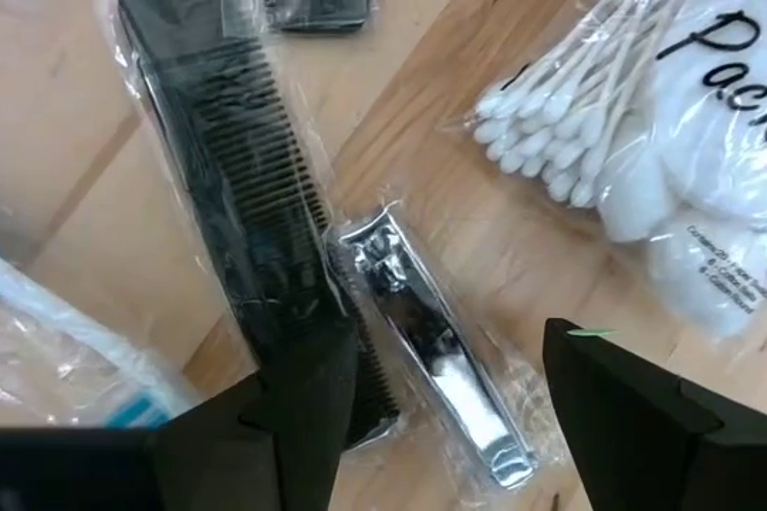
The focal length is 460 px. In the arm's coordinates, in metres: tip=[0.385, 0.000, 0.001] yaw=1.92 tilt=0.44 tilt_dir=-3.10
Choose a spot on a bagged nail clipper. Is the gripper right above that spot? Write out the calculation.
Bagged nail clipper: pixel (429, 348)
Where the gripper would land: (445, 333)
Offset right in the picture ≈ -0.005 m
Offset up in the picture ≈ -0.004 m
Picture right, in the arm's axes = (cos(yaw), sin(yaw)) = (cos(1.92), sin(1.92)) = (-0.342, 0.940)
Picture up, in the arm's axes = (-sin(yaw), cos(yaw)) = (-0.940, -0.342)
Move = offset right · picture right + offset up · picture up = -0.005 · (-0.342, 0.940) + (-0.004) · (-0.940, -0.342) = (0.005, -0.003) m
Goal = tip + move = (0.385, 0.000) + (0.005, -0.003) = (0.390, -0.003) m
Distance to move = √(0.005² + (-0.003)²) = 0.006 m
Lined up (within 0.02 m)? 0.006 < 0.02, so yes
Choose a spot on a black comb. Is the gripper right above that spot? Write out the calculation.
Black comb: pixel (260, 213)
Where the gripper would land: (445, 333)
Offset right in the picture ≈ -0.047 m
Offset up in the picture ≈ 0.030 m
Picture right, in the arm's axes = (cos(yaw), sin(yaw)) = (cos(1.92), sin(1.92)) = (-0.342, 0.940)
Picture up, in the arm's axes = (-sin(yaw), cos(yaw)) = (-0.940, -0.342)
Move = offset right · picture right + offset up · picture up = -0.047 · (-0.342, 0.940) + 0.030 · (-0.940, -0.342) = (-0.012, -0.054) m
Goal = tip + move = (0.385, 0.000) + (-0.012, -0.054) = (0.373, -0.054) m
Distance to move = √((-0.012)² + (-0.054)²) = 0.055 m
Lined up (within 0.02 m)? 0.055 ≥ 0.02, so no
